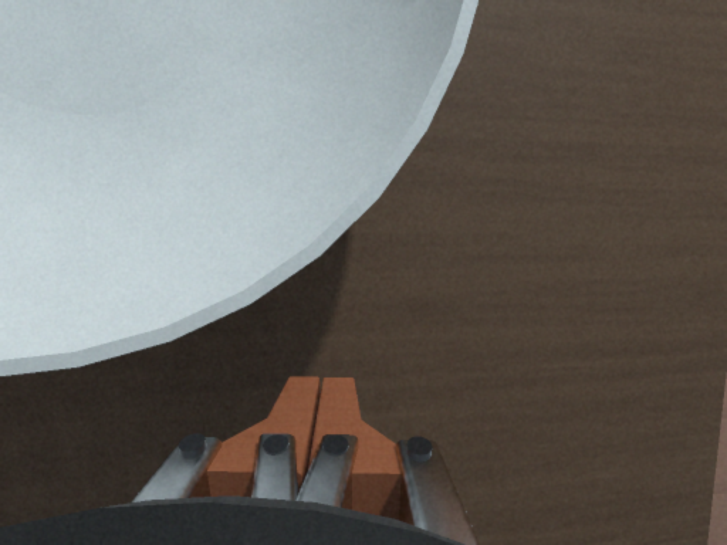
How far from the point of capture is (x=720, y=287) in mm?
157

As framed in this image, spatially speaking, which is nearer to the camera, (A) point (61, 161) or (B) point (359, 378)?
(A) point (61, 161)

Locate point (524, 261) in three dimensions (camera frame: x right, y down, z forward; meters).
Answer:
(0.057, -0.004, 0.140)

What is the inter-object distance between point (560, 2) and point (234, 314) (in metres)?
0.148

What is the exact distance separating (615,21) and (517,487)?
0.560ft

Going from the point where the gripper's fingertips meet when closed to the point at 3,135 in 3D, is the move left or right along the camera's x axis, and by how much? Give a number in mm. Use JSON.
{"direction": "left", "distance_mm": 84}

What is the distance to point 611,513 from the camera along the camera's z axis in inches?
6.30

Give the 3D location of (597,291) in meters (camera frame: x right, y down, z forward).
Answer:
(0.087, 0.007, 0.147)

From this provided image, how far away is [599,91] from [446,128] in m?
0.058

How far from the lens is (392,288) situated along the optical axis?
133mm

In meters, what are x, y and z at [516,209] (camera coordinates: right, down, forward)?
(0.053, -0.022, 0.137)

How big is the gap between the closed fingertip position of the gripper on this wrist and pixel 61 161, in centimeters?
9.5

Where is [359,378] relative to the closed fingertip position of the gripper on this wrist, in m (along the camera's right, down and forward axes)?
(0.009, 0.003, 0.036)

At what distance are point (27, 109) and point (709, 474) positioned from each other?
0.900 feet

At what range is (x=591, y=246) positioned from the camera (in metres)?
0.144

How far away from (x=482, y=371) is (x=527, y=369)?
0.059 feet

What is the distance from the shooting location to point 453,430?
0.470ft

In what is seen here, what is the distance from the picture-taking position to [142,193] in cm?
10.7

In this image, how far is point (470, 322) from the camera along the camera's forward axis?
139 millimetres

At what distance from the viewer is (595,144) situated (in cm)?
14.0

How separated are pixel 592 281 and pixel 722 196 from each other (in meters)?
0.062

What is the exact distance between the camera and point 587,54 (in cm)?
13.5

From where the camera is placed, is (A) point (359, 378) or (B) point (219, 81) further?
(A) point (359, 378)
